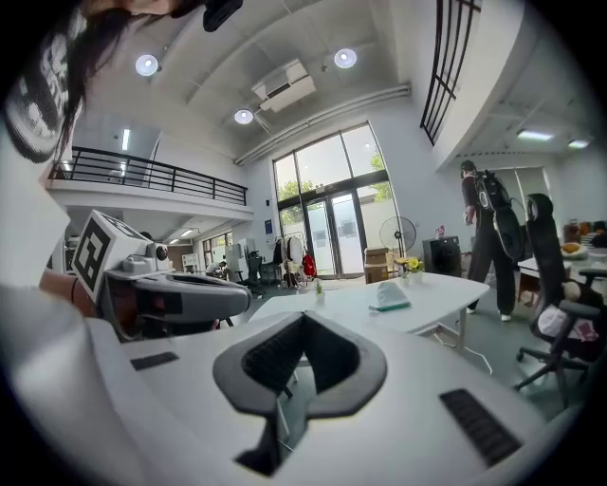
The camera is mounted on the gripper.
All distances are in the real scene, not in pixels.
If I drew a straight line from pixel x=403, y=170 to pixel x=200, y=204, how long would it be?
17.3 ft
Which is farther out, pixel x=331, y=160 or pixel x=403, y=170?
pixel x=331, y=160
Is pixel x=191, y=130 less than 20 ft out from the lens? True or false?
true
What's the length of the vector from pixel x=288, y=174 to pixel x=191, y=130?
11.2 ft
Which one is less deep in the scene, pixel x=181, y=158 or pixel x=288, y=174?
pixel x=181, y=158
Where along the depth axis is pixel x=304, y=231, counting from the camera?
14.0 ft
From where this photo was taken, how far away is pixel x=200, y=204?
11.1 ft
